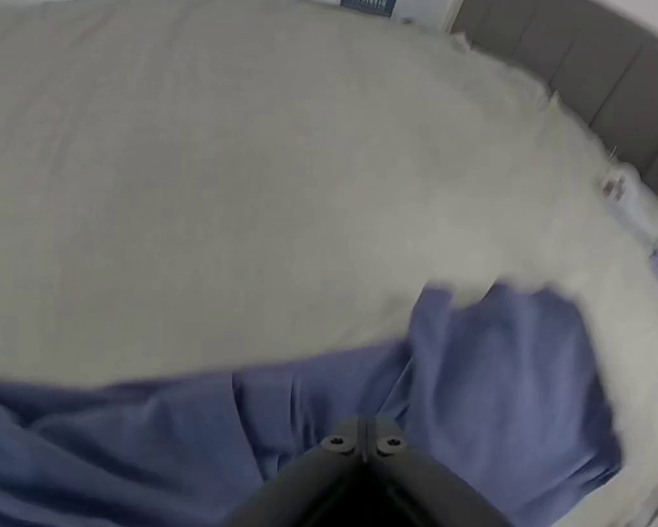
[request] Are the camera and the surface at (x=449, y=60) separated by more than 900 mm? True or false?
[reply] false
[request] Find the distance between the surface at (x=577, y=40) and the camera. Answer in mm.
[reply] 567 mm
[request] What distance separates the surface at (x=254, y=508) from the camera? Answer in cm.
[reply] 6.4 cm
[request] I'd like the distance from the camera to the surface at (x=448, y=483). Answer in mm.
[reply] 69 mm
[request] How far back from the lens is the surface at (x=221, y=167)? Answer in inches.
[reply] 10.9 in
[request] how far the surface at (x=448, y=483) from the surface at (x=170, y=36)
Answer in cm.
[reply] 57.9 cm
